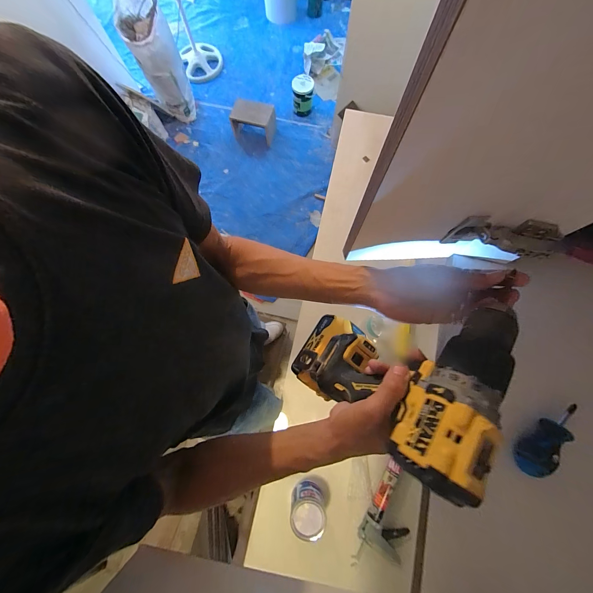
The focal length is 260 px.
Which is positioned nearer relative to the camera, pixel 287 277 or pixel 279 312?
pixel 287 277

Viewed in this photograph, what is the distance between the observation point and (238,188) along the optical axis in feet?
7.042

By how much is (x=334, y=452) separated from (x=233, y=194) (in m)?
2.169

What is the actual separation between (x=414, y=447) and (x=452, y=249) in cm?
25.3

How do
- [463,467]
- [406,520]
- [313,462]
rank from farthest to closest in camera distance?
[406,520]
[313,462]
[463,467]

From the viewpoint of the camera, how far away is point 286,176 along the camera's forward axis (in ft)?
7.205

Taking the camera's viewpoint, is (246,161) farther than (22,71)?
Yes

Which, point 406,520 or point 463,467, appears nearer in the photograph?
point 463,467

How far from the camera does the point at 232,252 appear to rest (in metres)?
0.385

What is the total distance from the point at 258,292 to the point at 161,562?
33.8 cm

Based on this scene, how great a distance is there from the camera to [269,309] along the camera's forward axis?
6.384 ft

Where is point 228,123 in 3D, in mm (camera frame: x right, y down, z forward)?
(-589, -1498, 2289)

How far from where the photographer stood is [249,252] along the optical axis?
38.4cm

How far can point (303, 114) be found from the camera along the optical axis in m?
2.346

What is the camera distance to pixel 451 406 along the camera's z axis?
212mm

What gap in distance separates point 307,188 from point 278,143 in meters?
0.500

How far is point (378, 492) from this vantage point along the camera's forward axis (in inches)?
32.69

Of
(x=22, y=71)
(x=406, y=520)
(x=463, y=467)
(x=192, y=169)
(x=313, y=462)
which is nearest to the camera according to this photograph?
(x=22, y=71)

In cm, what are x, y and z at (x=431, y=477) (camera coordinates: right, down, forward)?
(10.1, 13.5, 19.6)

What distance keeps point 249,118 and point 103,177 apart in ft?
7.809

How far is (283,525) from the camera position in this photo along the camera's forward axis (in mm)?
1033

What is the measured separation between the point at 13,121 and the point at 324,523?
38.31 inches

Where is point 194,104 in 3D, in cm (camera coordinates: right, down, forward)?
(-87.4, -165.2, 227.5)
